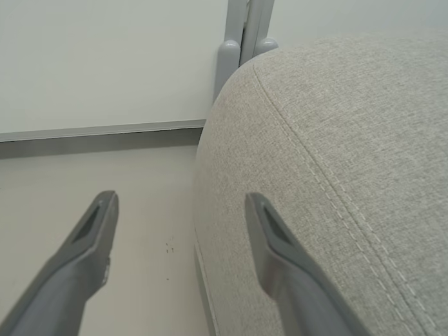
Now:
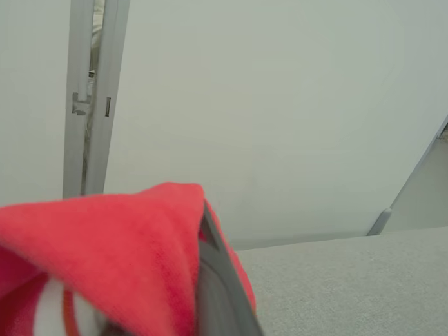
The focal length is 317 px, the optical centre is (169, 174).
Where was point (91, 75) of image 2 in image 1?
out of view
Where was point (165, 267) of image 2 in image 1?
moved
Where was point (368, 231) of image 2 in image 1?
out of view
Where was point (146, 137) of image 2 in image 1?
out of view
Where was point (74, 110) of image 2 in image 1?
out of view
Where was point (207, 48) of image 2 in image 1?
out of view
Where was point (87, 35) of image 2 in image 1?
out of view
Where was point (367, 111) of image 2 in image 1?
out of view
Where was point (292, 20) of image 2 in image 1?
out of view
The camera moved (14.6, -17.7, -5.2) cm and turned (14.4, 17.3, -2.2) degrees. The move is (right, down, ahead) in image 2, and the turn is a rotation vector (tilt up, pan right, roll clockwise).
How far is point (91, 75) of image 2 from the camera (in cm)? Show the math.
Same point in image 1: out of view, so can't triangulate
Depth by eye ≈ 52.3 cm
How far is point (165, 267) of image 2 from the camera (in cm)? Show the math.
Same point in image 1: it moved, so can't triangulate
Depth by eye ≈ 7.2 cm
